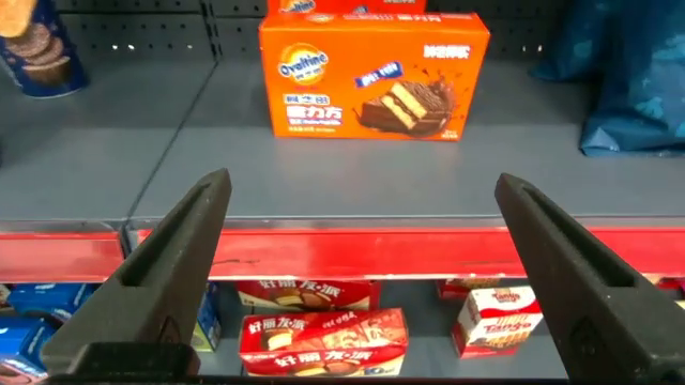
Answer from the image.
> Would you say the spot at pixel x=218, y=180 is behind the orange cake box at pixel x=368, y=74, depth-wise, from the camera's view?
nope
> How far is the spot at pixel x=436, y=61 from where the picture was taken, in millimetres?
285 mm
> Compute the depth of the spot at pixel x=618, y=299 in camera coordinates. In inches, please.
2.9 in
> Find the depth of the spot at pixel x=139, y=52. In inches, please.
18.1 in
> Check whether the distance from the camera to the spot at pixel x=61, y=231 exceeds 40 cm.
nope
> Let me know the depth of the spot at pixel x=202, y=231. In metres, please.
0.097 m
